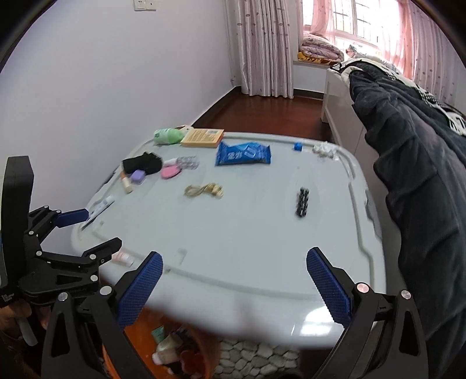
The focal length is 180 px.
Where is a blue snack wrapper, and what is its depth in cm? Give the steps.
Pixel: (251, 152)
Opposite edges: (216, 153), (270, 152)
Apparent size = √((270 − 216)² + (153 − 152)²) = 54 px
Physical size ≈ 12.0 cm
Depth = focal length × physical size / apparent size = 180 × 12.0 / 54 = 40.0 cm
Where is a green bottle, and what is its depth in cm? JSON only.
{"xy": [170, 136], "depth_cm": 45.9}
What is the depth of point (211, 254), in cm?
26.1
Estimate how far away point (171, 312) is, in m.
0.203
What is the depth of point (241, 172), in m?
0.375
